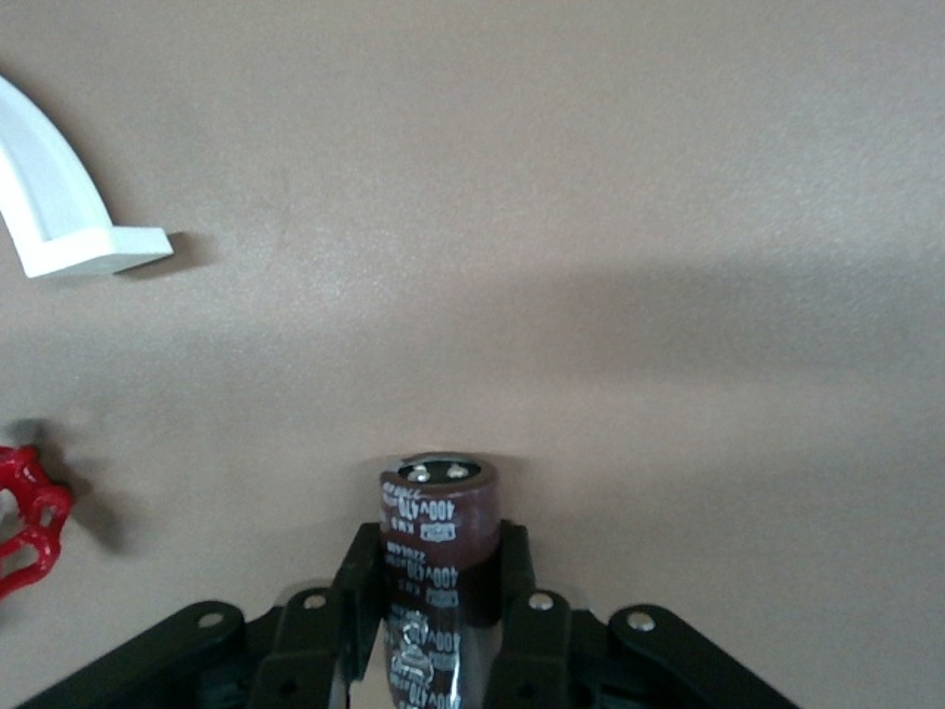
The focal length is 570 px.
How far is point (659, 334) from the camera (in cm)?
15.1
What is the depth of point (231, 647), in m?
0.11
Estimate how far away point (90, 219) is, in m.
0.16
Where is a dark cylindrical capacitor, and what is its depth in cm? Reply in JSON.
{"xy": [440, 520], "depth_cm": 13.1}
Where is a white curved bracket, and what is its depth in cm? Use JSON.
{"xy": [53, 213], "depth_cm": 14.7}
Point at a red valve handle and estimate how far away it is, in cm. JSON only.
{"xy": [45, 502], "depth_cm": 16.3}
